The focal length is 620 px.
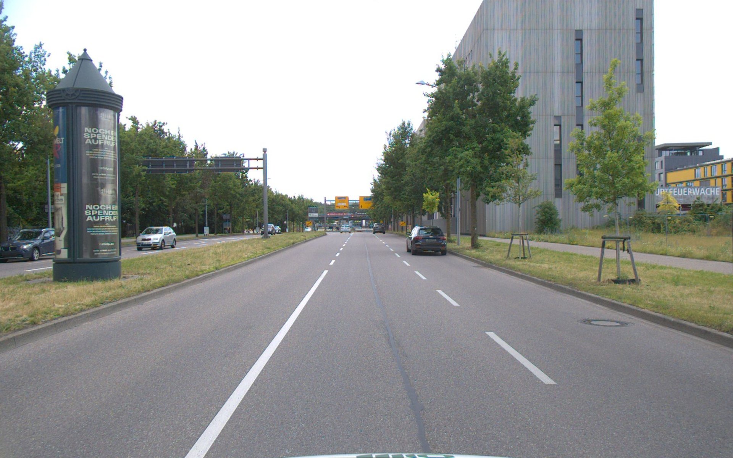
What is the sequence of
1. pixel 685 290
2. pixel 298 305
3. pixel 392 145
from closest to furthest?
1. pixel 298 305
2. pixel 685 290
3. pixel 392 145

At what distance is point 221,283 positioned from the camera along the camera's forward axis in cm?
1575

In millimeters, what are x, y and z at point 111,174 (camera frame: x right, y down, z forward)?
(-6350, -1169, 14984)

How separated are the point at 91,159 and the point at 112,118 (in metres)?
1.13

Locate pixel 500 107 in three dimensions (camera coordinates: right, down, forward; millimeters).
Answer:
(7352, -6440, 35382)

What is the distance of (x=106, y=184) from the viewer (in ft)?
48.8

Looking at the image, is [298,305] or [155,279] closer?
[298,305]

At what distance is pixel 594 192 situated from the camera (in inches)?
579

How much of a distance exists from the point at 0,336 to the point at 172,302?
452 cm

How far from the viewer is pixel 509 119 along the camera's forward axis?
113 ft

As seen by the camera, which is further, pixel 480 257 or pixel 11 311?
pixel 480 257

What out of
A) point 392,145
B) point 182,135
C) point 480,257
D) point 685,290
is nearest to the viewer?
point 685,290

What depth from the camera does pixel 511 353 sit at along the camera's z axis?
7.46 meters

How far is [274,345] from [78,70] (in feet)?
34.5

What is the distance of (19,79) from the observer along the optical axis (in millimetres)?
26413

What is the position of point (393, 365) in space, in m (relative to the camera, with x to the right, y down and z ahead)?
(0.23, 1.46, 6.72)

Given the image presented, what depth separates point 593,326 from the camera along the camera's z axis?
31.0 ft

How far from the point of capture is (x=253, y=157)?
4998 cm

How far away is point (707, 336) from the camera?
28.5 feet

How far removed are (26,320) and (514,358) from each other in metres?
6.46

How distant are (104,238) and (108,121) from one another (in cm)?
271

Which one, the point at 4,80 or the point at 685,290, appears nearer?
the point at 685,290

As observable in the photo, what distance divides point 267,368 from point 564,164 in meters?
62.2
